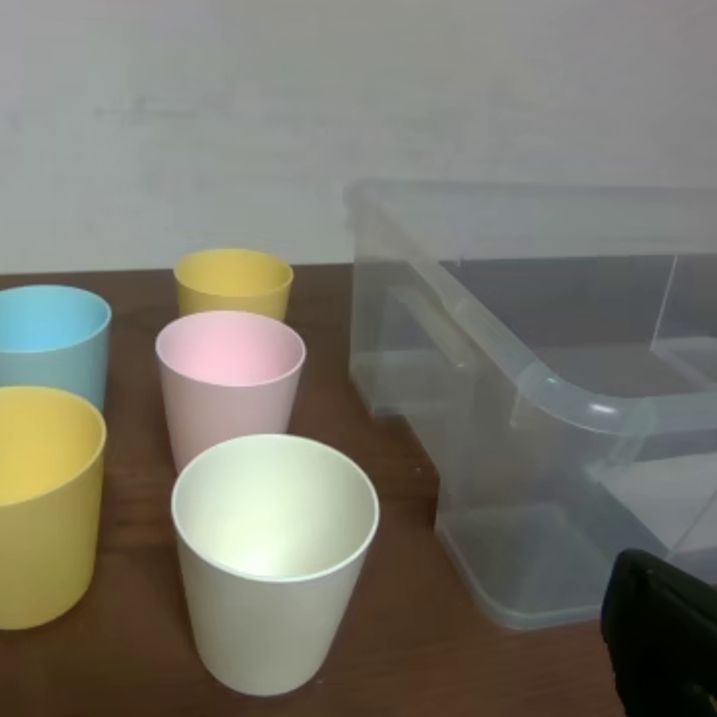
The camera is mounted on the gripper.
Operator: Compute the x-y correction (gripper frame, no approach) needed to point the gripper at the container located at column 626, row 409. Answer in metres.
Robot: right by 0.120 metres, then down by 0.042 metres
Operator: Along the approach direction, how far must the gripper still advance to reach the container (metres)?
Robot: 0.123 metres
